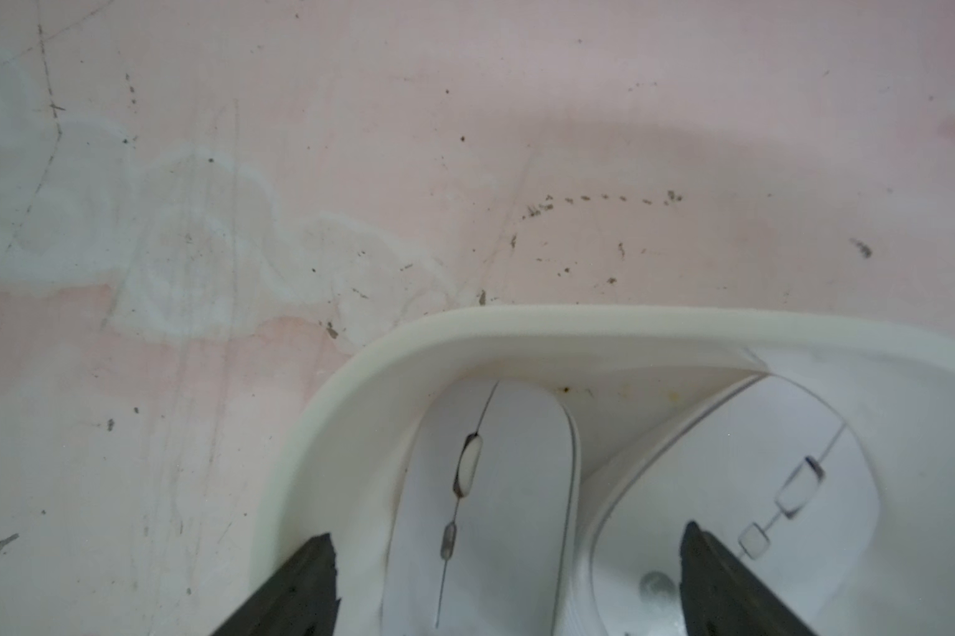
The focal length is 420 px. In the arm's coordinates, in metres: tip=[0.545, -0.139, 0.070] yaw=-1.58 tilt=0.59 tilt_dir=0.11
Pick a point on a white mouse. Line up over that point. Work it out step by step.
White mouse: pixel (502, 450)
Where the gripper would land: (512, 544)
Error right in the picture ≈ -0.003 m
Error up in the picture ≈ 0.020 m
Picture right, in the arm's axes = (cos(yaw), sin(yaw)) = (cos(-1.58), sin(-1.58)) = (-0.009, -1.000)
Picture up, in the arm's axes = (-sin(yaw), cos(yaw)) = (1.000, -0.009)
Move = error right × picture right + error up × picture up = -0.003 × (-0.009, -1.000) + 0.020 × (1.000, -0.009) = (0.020, 0.003) m
Target = tip + move = (0.545, -0.139) + (0.020, 0.003) = (0.565, -0.136) m
Distance to move = √(0.020² + 0.003²) = 0.02022 m
Lined up already (within 0.02 m)? 0.02022 ≥ 0.02, so no
